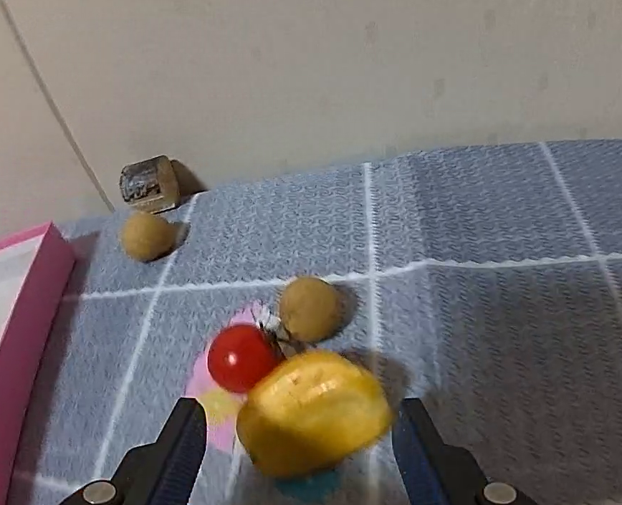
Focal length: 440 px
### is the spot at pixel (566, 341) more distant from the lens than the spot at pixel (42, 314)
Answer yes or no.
No.

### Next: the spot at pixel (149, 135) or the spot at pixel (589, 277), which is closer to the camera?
spot at pixel (589, 277)

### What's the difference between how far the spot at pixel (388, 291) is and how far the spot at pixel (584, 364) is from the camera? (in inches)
1.8

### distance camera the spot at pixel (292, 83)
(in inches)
9.0

